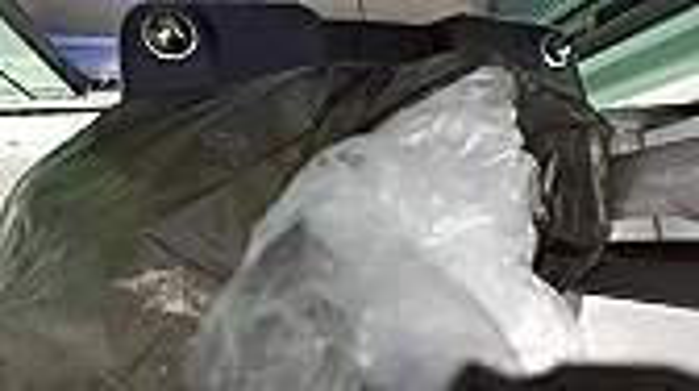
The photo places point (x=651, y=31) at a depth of 68.0 cm.
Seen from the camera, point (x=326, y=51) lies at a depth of 50.1 cm.
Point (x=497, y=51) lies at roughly 57.2 cm from the camera.
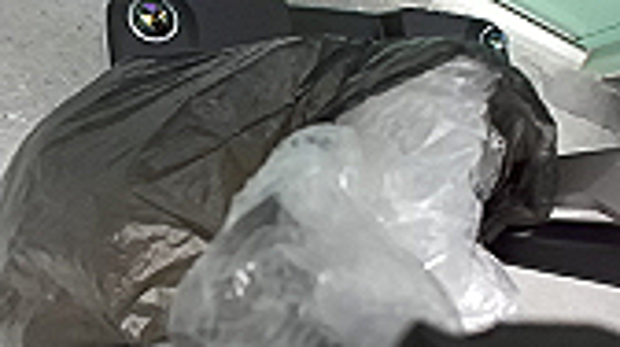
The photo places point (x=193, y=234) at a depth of 14.2 cm.
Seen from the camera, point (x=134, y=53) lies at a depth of 40.4 cm.
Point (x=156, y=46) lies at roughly 41.2 cm from the camera.
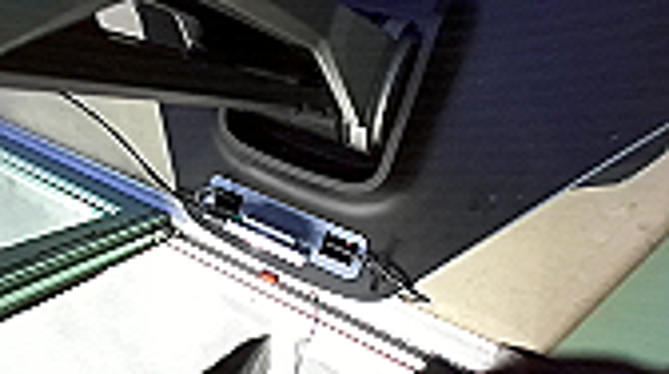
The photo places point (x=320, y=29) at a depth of 21.9 cm.
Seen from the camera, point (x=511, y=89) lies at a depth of 33.1 cm.
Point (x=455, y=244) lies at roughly 38.3 cm from the camera.
